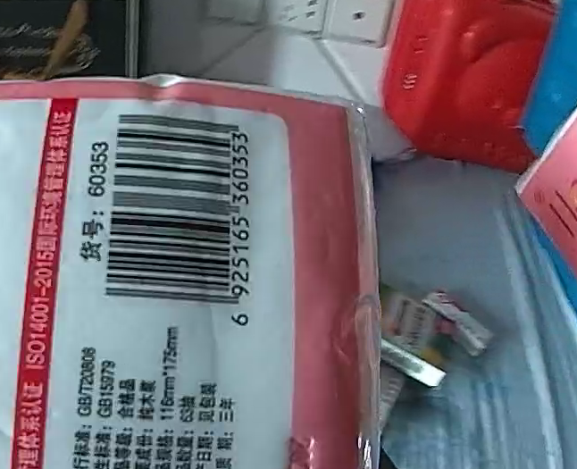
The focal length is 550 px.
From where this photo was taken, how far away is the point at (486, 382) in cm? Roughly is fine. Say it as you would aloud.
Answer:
Forty-five centimetres.
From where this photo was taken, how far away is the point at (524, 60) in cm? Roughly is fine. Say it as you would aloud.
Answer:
Fifty-eight centimetres.
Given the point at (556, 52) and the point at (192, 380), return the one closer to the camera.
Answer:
The point at (192, 380).
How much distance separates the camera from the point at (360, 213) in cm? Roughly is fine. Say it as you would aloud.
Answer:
Ten centimetres.
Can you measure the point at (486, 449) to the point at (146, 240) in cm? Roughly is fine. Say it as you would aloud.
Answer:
Forty centimetres.
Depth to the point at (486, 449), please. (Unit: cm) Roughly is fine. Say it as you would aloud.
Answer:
Forty centimetres.
